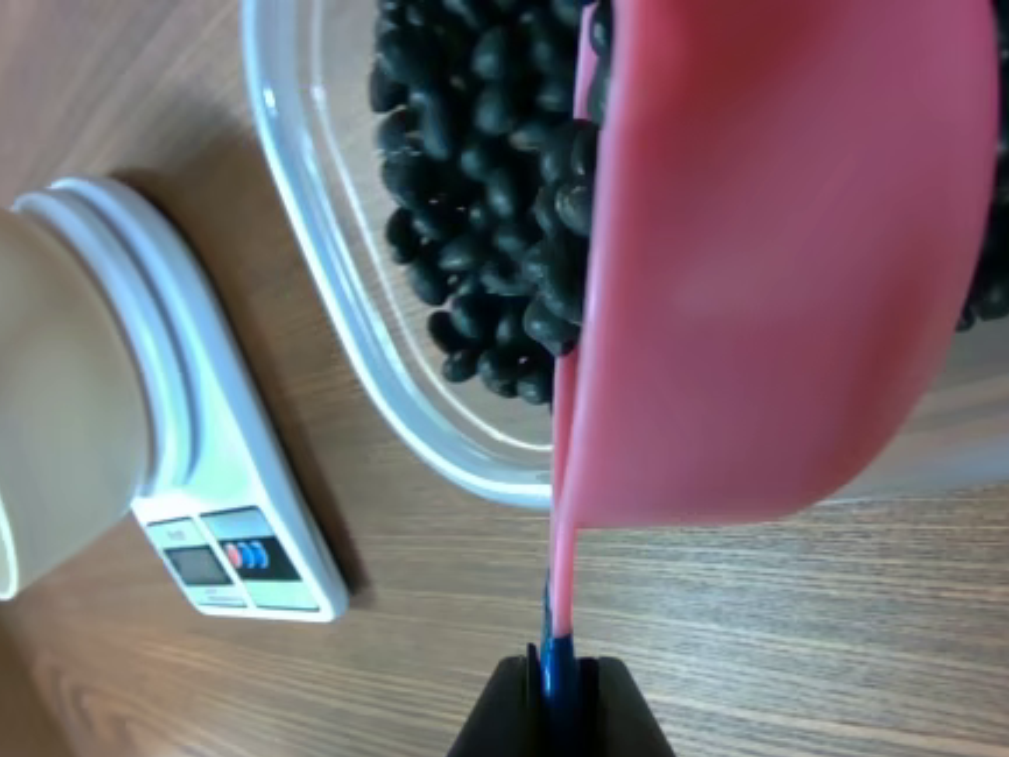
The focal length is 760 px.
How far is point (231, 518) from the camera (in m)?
0.338
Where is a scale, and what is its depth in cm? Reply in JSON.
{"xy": [224, 515], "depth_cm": 34.2}
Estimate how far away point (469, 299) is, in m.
0.140
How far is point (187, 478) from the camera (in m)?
0.344
